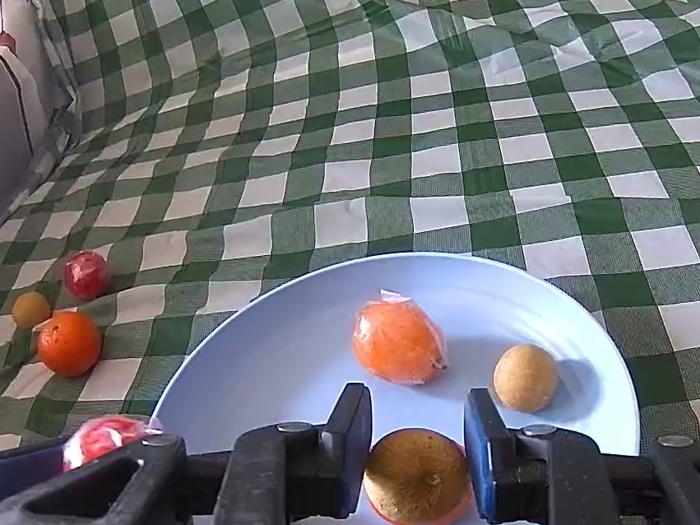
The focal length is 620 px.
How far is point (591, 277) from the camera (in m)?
0.309
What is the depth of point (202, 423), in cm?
25.8
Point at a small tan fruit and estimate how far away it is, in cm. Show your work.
Position in the image: (525, 377)
Edge pixels: (521, 412), (531, 344)
Span in the image = √((531 - 521)² + (412 - 344)²) = 69 px
Physical span ≈ 2.8 cm
Depth = focal length · physical span / span in the image = 620 · 2.8 / 69 = 25.2 cm
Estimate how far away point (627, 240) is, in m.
0.326
